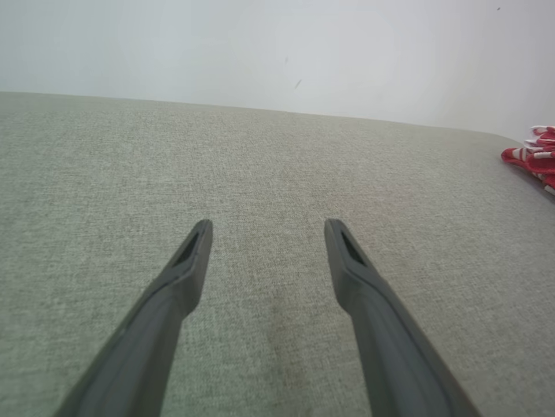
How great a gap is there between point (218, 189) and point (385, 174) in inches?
6.38

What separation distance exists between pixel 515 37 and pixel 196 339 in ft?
2.624

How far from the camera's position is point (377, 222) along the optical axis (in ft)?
0.656

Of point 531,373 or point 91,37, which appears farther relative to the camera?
point 91,37

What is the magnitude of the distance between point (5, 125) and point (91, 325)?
0.597 feet

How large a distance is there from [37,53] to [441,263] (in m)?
0.537

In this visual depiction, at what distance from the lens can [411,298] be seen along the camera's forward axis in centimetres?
15.5

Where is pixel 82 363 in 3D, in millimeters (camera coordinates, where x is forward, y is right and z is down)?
(92, -71, 56)

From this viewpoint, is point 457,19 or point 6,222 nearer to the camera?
point 6,222

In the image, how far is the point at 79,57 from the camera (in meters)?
0.384

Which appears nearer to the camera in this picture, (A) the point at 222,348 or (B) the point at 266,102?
(A) the point at 222,348

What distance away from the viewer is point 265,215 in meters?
0.177

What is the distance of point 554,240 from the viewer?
24.5 cm

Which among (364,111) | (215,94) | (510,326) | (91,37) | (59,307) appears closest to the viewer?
(59,307)

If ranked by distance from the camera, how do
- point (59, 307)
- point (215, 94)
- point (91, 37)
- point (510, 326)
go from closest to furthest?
point (59, 307) < point (510, 326) < point (91, 37) < point (215, 94)

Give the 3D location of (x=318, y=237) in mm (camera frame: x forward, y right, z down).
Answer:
(174, 25, 18)

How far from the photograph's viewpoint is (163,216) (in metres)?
0.154

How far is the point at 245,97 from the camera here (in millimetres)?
495

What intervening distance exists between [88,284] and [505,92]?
0.859 metres

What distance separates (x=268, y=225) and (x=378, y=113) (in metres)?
0.516

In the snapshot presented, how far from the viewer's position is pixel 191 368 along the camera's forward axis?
102mm

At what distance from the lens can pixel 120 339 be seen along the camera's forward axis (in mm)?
60

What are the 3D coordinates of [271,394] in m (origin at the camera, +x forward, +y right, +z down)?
(0.103, -0.002, 0.072)
